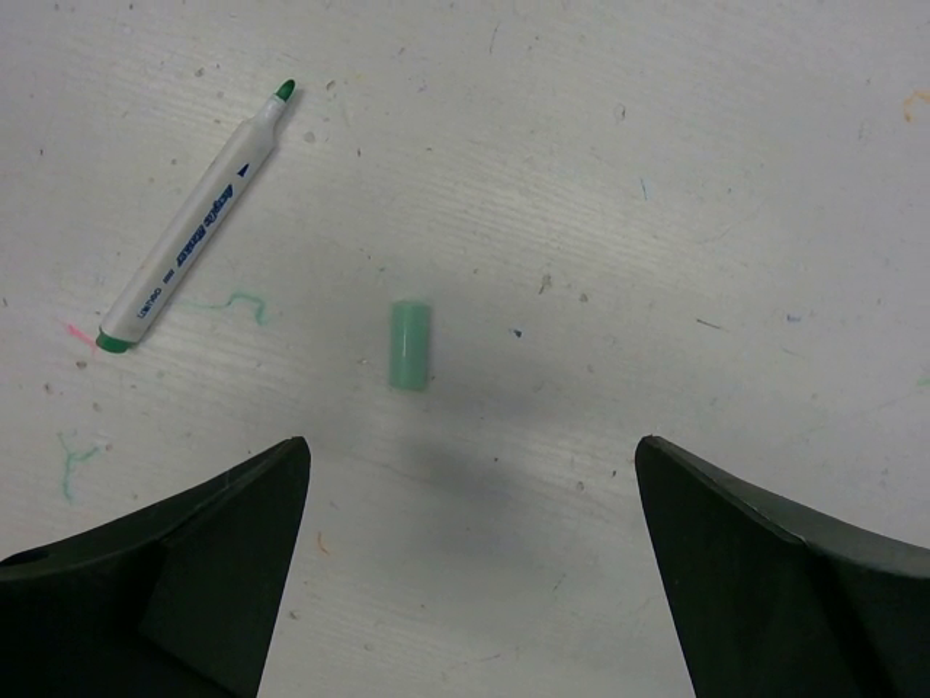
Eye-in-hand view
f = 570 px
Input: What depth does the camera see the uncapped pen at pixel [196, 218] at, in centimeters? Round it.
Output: Looks like 19 cm.
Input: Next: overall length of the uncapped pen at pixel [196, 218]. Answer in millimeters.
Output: I'd guess 111 mm.
